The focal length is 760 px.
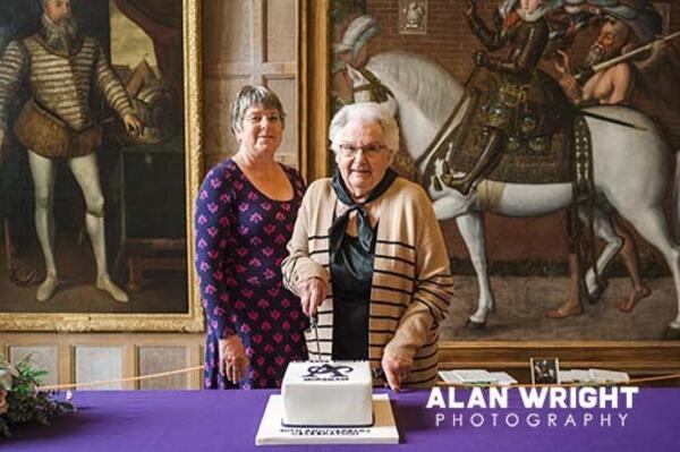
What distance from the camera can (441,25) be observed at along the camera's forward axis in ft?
13.7

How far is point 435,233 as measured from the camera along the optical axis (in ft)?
7.79

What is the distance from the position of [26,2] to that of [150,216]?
1.34m

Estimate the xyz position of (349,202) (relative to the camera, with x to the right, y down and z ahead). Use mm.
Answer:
(30, -74, 2375)

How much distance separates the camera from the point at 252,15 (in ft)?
13.7

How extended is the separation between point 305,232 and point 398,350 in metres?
0.48

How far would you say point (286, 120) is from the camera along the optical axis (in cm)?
422

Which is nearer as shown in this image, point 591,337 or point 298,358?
point 298,358

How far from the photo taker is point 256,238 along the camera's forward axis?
282 centimetres

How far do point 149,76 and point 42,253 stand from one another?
3.82 ft

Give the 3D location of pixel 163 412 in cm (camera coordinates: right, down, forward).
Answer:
(-48, 50, 205)

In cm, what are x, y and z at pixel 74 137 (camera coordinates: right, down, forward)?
(-147, -49, 420)

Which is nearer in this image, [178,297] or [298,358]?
[298,358]

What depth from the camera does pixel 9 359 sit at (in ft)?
14.3

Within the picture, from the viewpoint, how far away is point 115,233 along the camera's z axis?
4.26m

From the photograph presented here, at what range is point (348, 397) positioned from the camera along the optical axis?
189 centimetres

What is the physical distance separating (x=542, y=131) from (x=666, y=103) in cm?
71

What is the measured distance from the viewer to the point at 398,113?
4242mm

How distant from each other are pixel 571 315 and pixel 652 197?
0.80 meters

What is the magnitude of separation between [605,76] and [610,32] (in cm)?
24

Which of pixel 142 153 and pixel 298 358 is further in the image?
pixel 142 153
